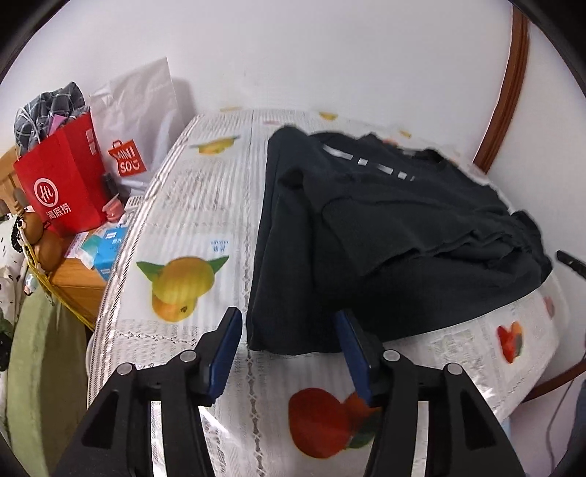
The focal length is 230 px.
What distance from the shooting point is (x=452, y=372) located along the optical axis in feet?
0.191

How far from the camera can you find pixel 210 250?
195mm

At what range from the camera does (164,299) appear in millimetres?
158

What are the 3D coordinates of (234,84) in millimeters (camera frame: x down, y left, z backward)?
(-406, 134, -419)

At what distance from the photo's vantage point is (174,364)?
6.6 cm

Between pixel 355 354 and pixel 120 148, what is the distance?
0.550 meters

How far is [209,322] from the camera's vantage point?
0.153m

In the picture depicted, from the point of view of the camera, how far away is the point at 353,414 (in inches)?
4.76

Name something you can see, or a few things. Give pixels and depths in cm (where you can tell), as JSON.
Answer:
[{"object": "table", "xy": [190, 206], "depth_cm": 22.9}, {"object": "black shirt", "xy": [385, 235]}]

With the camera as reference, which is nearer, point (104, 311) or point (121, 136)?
point (104, 311)

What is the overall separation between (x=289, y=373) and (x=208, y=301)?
0.264 feet

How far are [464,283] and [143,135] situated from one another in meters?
0.590

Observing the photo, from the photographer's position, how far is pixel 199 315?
15.5 centimetres

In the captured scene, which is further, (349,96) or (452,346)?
(349,96)

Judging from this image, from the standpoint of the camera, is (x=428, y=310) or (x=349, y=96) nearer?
(x=428, y=310)

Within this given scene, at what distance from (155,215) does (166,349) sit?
5.88 inches

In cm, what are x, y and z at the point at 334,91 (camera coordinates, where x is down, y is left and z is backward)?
(-40.7, -11.0, -45.3)

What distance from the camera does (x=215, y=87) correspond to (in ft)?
1.365
